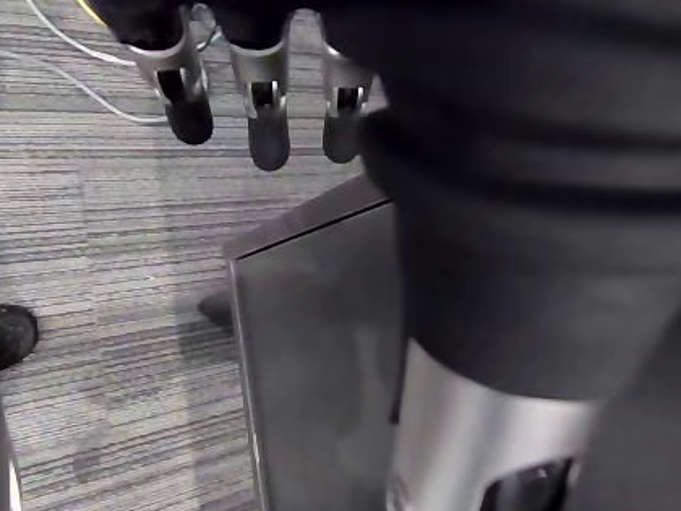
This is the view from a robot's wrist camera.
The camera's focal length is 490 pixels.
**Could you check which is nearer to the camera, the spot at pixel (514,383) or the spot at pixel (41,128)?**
the spot at pixel (514,383)

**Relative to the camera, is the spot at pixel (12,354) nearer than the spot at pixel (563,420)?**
nope

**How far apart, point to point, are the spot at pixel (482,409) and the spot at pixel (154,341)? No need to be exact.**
approx. 0.55 meters

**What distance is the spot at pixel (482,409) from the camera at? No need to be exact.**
approx. 0.07 meters

